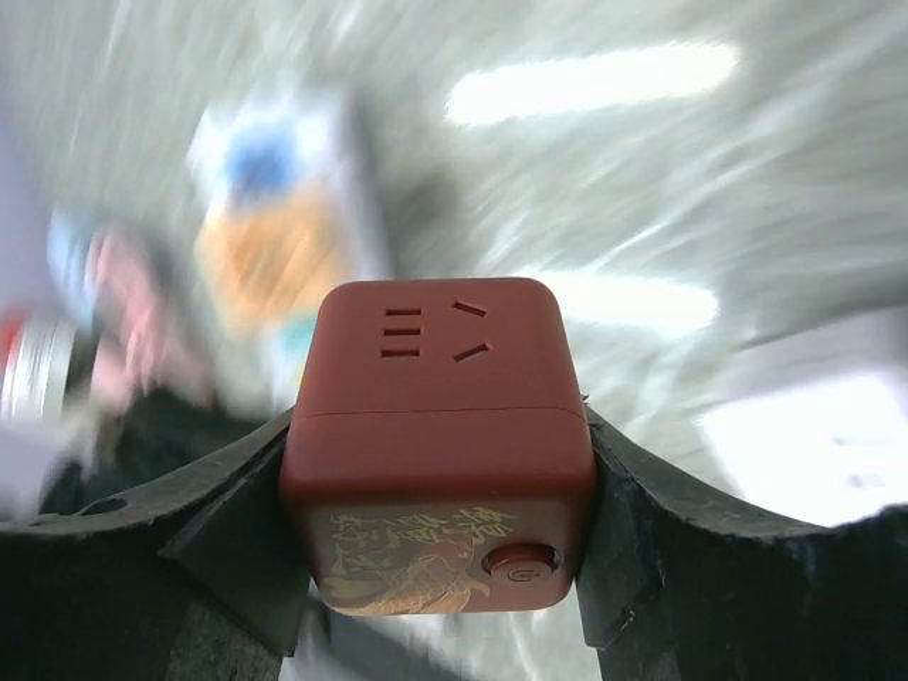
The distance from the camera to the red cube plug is 4 inches.
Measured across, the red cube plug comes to 2 inches.
